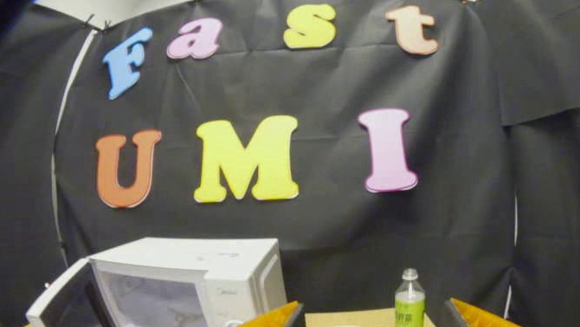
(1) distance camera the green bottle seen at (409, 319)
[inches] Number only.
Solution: 17.8
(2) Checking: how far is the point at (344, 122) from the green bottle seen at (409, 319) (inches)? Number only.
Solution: 27.9
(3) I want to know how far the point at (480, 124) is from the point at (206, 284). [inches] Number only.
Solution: 40.5
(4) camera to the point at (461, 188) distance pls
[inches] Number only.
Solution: 32.6
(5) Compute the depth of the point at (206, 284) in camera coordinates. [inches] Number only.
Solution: 18.0
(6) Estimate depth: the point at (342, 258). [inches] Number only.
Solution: 33.2
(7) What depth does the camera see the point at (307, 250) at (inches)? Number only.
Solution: 33.8
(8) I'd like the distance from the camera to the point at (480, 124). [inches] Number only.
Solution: 32.9
